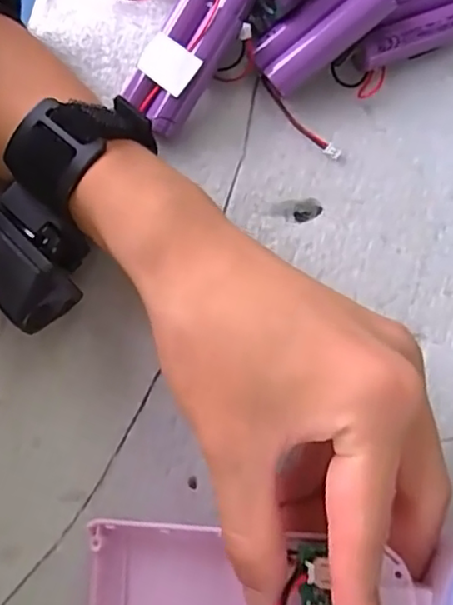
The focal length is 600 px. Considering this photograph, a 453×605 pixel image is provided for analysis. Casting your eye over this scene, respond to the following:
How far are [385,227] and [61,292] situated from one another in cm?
14.7

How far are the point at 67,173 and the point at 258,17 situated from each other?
0.489 ft

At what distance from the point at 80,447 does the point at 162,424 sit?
0.112 feet

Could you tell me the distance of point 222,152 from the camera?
288mm

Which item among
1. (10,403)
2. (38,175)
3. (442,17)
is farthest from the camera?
(442,17)

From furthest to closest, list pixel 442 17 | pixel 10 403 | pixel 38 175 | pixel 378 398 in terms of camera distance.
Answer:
1. pixel 442 17
2. pixel 10 403
3. pixel 38 175
4. pixel 378 398

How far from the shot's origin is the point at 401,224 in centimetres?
28.0

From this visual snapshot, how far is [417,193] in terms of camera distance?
285 mm

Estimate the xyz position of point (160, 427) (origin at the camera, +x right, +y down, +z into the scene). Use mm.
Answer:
(-28, 48, 253)

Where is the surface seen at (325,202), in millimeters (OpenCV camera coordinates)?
(45, -48, 283)

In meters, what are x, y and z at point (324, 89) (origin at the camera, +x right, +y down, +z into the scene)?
(0.049, -0.109, 0.298)

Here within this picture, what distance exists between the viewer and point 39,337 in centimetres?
25.8

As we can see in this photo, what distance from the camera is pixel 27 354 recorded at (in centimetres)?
25.6

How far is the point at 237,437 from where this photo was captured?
19.3 cm

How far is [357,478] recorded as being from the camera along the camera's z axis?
18.6 cm

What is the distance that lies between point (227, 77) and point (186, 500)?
0.20 m

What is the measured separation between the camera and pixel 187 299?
0.19m

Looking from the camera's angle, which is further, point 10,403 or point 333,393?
point 10,403

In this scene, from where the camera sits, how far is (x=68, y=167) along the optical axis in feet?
0.70

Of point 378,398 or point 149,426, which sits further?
point 149,426

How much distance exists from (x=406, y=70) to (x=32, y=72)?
0.609 ft

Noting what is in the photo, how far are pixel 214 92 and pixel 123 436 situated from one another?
0.17 metres

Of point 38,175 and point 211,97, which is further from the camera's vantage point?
point 211,97
